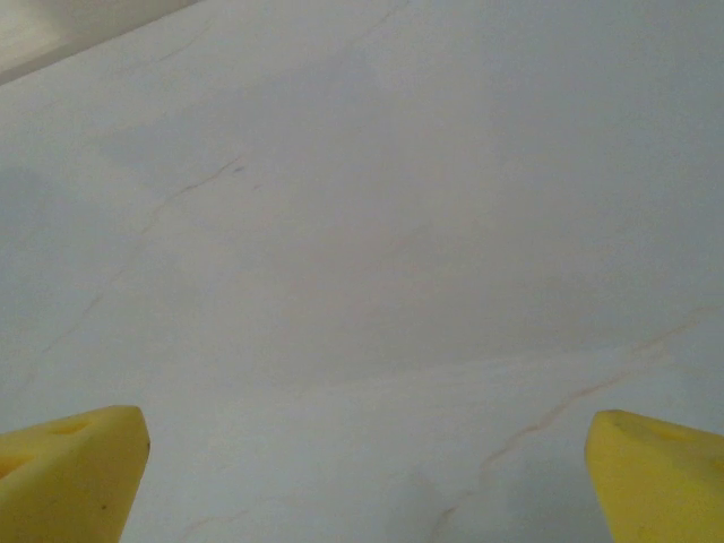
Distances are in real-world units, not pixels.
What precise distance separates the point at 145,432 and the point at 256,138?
249 mm

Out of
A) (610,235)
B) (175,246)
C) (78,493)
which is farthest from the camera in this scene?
(175,246)

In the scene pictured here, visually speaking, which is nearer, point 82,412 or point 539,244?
point 539,244

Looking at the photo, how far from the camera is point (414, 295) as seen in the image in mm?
219

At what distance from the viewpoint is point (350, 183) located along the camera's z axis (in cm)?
26.2

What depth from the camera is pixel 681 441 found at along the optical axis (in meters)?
0.075

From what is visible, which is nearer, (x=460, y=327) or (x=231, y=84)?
(x=460, y=327)

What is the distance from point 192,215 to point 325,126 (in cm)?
10.6

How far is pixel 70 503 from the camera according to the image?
72 millimetres

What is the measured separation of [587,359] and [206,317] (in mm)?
198

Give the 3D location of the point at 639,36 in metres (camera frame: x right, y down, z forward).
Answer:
(0.151, -0.126, 0.237)

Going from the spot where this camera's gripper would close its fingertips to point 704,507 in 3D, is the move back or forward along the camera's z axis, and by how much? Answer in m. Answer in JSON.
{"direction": "back", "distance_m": 0.031}

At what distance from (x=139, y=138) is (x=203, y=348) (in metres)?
0.208

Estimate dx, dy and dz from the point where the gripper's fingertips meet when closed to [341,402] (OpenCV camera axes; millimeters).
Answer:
(-10, 28, 114)

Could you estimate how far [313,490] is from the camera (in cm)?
19.6

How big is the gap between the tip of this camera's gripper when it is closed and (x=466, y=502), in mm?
106

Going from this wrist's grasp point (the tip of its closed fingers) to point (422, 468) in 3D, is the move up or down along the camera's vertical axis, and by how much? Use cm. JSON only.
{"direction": "down", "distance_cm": 4.8}

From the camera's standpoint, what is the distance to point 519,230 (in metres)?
0.214

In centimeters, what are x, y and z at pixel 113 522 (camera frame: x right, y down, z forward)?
(-4.7, 4.8, 8.4)

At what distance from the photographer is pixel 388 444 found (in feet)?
0.634

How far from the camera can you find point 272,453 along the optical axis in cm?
20.9

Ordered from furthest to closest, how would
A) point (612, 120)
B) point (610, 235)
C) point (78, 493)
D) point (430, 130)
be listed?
point (430, 130) → point (612, 120) → point (610, 235) → point (78, 493)

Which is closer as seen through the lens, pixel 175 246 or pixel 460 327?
pixel 460 327

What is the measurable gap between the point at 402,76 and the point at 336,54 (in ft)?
0.201

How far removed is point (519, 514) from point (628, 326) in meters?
0.086

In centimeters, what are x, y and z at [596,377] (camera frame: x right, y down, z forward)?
(9.5, 4.2, 17.7)

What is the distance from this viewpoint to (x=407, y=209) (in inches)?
9.48
